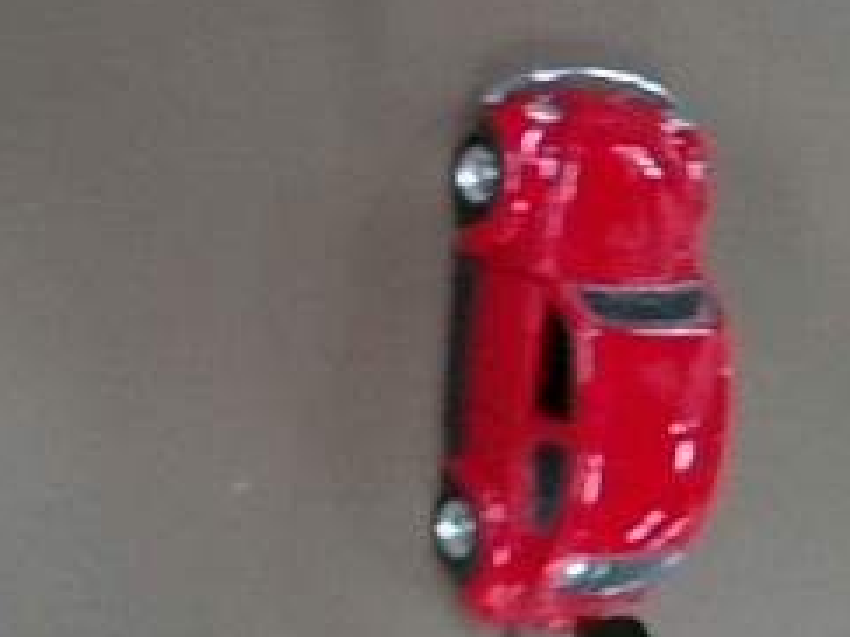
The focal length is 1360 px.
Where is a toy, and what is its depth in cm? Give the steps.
Location: (585, 428)
Edge pixels: (570, 626), (602, 67)
Apparent span = √((602 − 570)² + (626 − 67)²) = 560 px
Physical span ≈ 9.6 cm
Distance from the camera = focal length × physical span ÷ apparent span = 1360 × 9.6 ÷ 560 = 23.3 cm
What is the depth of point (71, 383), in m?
0.22
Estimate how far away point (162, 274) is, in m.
0.22
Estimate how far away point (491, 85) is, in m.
0.23
